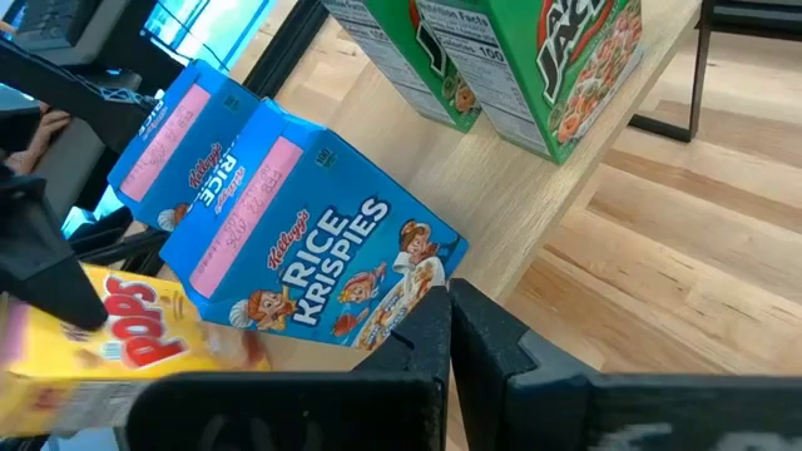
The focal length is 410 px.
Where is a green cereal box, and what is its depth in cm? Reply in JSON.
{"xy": [544, 54], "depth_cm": 15.2}
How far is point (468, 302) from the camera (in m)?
0.087
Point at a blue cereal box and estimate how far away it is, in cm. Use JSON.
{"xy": [307, 251], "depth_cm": 14.3}
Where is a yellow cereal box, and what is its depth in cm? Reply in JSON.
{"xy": [77, 375], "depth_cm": 18.1}
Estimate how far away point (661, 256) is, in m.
0.303
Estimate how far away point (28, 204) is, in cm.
19.9
